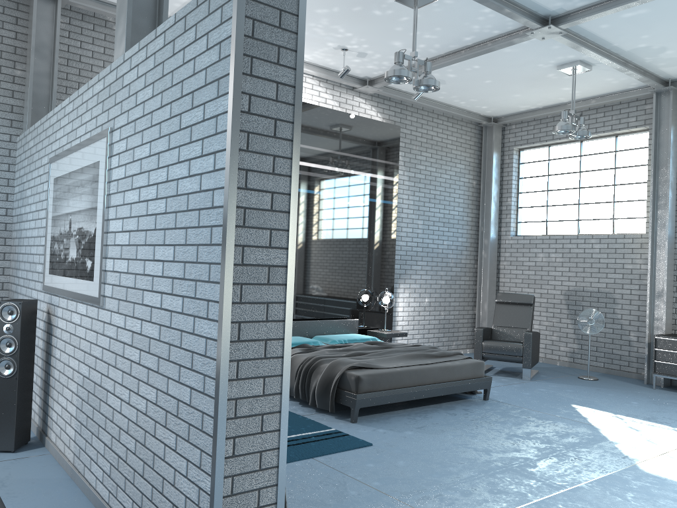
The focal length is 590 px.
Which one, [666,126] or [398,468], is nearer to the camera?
[398,468]

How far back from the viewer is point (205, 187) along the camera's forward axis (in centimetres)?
233

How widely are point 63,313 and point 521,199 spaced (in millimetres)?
7841

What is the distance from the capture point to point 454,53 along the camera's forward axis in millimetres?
7010

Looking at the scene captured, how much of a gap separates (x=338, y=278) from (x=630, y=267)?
4.10m

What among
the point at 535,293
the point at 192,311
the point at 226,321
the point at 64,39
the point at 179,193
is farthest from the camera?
the point at 535,293

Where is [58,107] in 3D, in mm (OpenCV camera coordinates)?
(-2104, -1100, 4405)

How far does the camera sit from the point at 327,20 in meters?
6.26

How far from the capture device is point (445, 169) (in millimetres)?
9557

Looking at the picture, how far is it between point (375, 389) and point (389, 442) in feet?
2.40

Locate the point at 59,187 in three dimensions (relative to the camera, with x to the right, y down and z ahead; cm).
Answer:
(-199, -47, 419)

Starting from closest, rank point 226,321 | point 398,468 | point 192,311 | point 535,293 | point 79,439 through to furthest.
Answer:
point 226,321 → point 192,311 → point 79,439 → point 398,468 → point 535,293

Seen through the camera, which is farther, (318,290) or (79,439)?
(318,290)

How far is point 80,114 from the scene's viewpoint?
3898 millimetres

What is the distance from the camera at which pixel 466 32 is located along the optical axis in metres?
6.44

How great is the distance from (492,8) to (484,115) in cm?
431

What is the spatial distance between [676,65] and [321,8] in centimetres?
446

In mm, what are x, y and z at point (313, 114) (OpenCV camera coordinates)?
(-327, -1837, 7739)

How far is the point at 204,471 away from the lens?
2226mm

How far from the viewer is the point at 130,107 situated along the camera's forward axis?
3098 millimetres

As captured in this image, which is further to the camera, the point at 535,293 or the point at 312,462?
the point at 535,293

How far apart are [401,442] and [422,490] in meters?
1.01

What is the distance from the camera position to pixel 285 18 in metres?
2.32
